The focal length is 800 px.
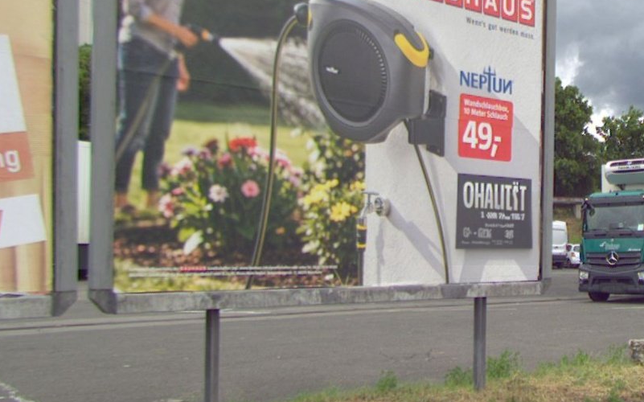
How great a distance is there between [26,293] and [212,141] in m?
1.37

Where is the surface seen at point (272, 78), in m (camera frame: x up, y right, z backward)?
(0.78, -0.31, -5.47)

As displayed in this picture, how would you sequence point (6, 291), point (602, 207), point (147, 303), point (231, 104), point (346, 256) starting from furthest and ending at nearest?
point (602, 207), point (346, 256), point (231, 104), point (147, 303), point (6, 291)

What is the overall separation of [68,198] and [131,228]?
0.39m

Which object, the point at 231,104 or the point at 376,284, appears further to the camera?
the point at 376,284

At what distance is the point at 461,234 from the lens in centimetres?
627

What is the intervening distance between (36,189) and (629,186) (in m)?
18.9

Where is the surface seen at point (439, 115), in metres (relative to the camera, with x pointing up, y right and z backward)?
(0.64, 0.91, -6.15)

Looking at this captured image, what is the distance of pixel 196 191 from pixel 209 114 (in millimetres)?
468

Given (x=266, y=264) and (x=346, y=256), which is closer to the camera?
(x=266, y=264)

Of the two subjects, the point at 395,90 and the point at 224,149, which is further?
the point at 395,90

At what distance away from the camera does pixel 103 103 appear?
487 centimetres

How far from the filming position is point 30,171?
15.5 ft

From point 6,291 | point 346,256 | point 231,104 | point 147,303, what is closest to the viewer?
point 6,291

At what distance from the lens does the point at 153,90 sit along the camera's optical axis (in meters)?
5.06

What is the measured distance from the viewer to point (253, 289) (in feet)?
17.4

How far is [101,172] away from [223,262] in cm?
92

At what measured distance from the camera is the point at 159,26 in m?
5.07

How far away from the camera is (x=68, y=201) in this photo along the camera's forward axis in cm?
475

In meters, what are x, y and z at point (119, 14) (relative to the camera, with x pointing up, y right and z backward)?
(1.03, -1.14, -4.95)

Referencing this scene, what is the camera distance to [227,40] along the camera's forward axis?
17.5ft

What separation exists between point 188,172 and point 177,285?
2.18ft

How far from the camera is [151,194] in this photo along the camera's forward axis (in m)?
5.06
